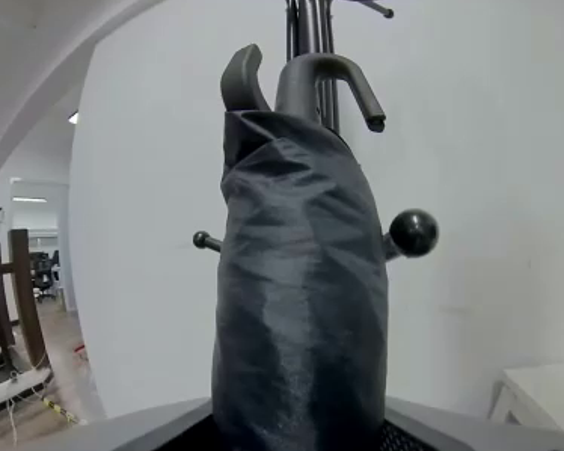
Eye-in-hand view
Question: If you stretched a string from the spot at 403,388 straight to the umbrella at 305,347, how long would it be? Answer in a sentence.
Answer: From the spot at 403,388 to the umbrella at 305,347 it is 23.5 inches.

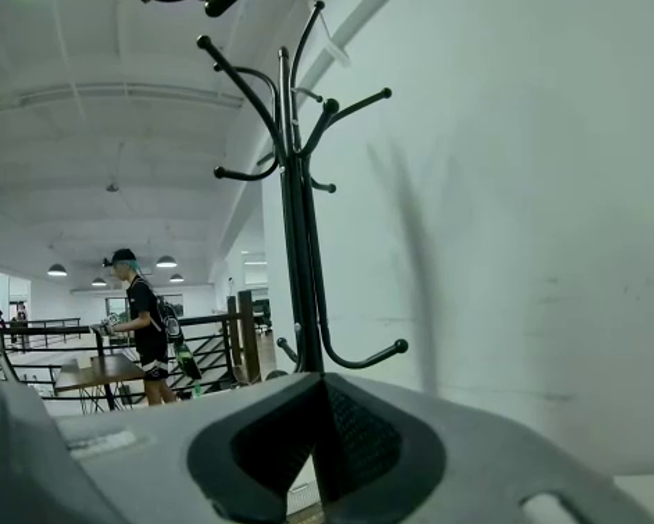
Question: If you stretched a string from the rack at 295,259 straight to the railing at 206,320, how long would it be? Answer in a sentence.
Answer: From the rack at 295,259 to the railing at 206,320 it is 93.9 inches.

